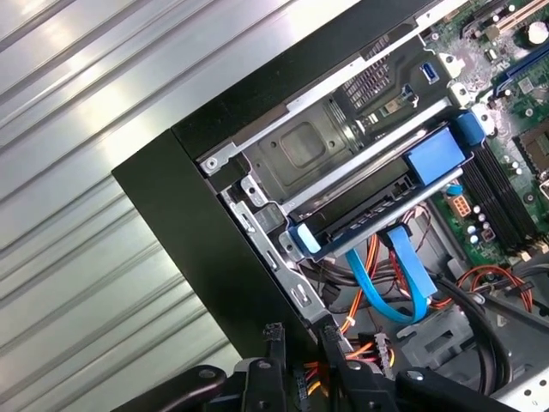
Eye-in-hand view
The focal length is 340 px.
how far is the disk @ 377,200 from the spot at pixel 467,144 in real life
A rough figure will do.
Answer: Best guess: 6 cm.
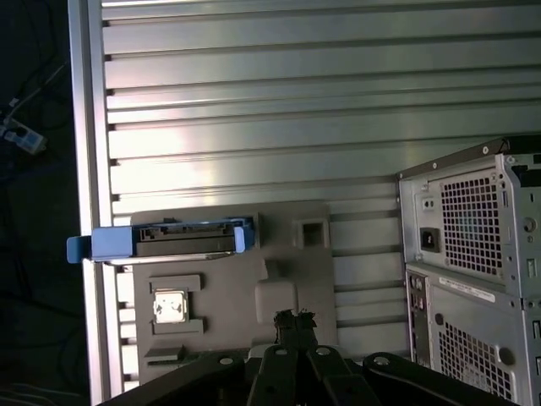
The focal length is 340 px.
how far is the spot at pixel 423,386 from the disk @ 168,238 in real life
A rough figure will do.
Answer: Best guess: 17 cm.
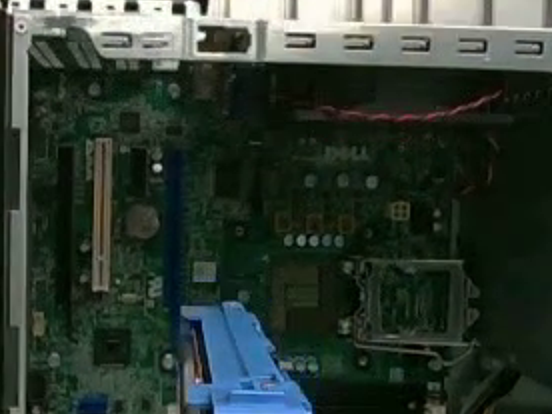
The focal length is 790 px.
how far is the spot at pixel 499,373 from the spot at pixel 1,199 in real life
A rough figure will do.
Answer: Best guess: 31 cm.
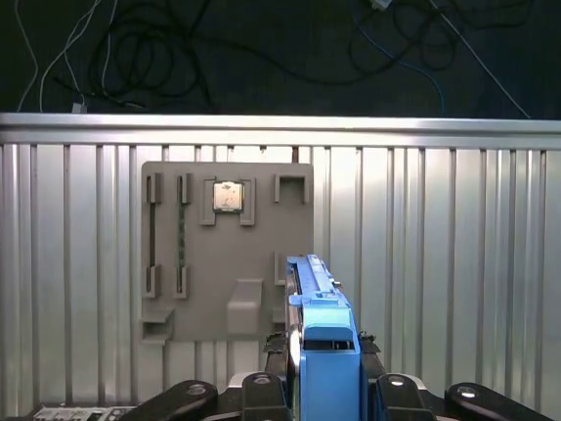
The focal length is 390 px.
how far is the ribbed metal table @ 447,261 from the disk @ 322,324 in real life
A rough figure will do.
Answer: Best guess: 39 cm.
